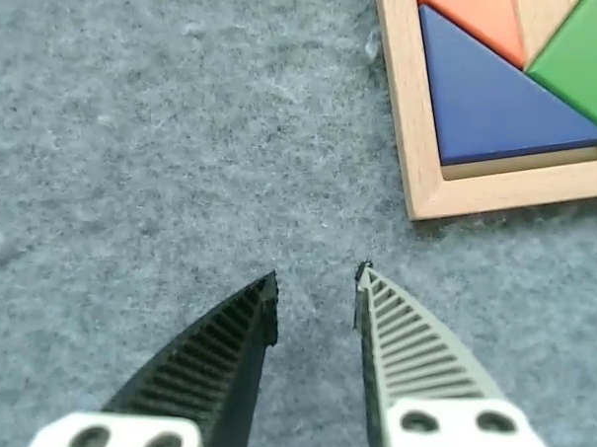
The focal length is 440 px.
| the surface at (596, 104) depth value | 122mm |
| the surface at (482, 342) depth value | 129mm |
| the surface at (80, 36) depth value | 141mm |
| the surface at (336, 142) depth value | 135mm |
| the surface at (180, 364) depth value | 92mm |
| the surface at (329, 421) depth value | 129mm |
